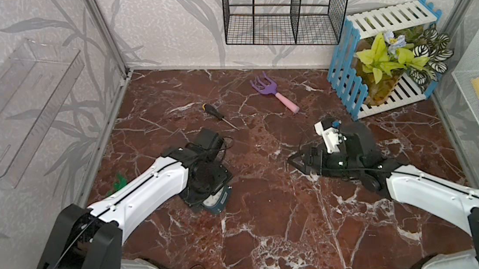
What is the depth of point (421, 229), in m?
0.851
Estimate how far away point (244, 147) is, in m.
1.015
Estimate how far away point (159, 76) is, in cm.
122.4
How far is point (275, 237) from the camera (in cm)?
84.1
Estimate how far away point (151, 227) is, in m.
0.858
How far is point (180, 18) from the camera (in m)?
1.099
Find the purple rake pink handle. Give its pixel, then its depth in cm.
(268, 86), 118.1 cm
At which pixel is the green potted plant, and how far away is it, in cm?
(418, 54), 89.9 cm
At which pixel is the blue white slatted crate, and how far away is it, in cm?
(345, 73), 105.3 cm
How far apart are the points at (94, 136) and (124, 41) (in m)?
0.352
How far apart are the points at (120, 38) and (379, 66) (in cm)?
89.2
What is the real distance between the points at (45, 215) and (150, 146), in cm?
31.7
